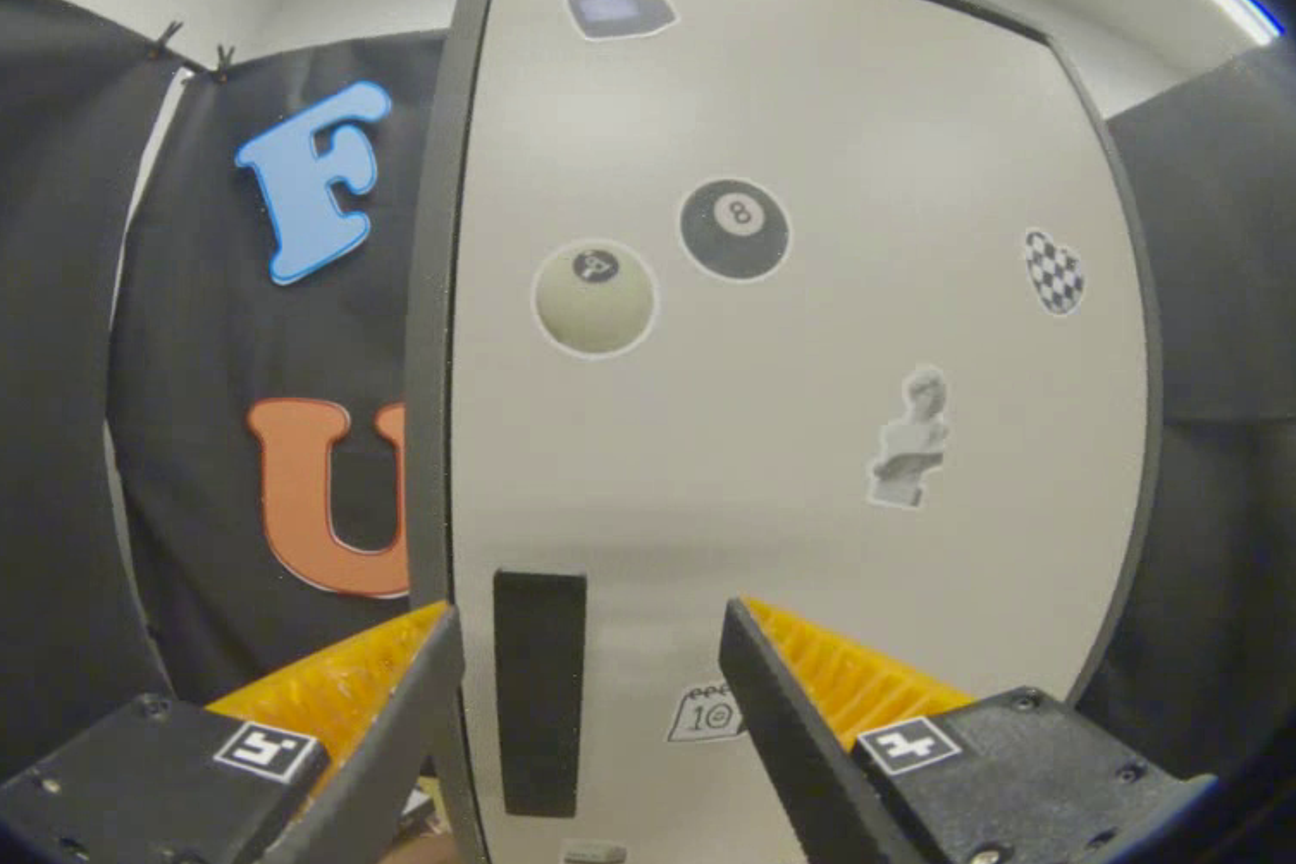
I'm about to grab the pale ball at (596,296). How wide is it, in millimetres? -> ~42 millimetres
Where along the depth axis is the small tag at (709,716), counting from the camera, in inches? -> ~7.6 inches
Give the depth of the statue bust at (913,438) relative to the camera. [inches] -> ~7.6 inches
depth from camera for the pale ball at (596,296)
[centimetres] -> ~19.1 centimetres
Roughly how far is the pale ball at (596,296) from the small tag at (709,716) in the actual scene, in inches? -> ~7.6 inches
